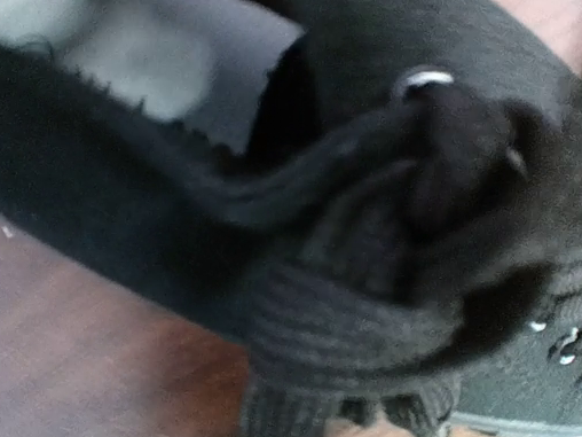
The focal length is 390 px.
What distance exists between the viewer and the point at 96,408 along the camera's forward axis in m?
0.09

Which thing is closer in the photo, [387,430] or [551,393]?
[551,393]

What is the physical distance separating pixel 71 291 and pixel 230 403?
0.168ft

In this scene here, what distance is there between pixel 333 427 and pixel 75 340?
0.08 m

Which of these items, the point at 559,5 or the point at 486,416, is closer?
the point at 486,416

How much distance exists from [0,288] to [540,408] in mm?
142

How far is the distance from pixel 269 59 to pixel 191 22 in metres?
0.02

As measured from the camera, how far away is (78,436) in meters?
0.09

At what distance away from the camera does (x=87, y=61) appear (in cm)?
8.1

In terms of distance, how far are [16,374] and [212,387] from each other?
59mm

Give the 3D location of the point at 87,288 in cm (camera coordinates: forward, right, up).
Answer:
(8.8, -5.2, -1.8)

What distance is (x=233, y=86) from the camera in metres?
0.09

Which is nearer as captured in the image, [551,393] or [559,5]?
[551,393]

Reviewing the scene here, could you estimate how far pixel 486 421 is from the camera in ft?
0.24

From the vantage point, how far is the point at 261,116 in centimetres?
8.8

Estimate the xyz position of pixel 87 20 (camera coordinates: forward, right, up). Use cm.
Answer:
(7.9, -5.1, 5.0)

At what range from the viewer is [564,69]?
0.10 metres

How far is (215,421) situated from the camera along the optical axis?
0.10m

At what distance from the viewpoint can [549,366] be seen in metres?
0.07

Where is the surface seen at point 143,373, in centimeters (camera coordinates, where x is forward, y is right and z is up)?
(9.1, -3.9, -4.1)
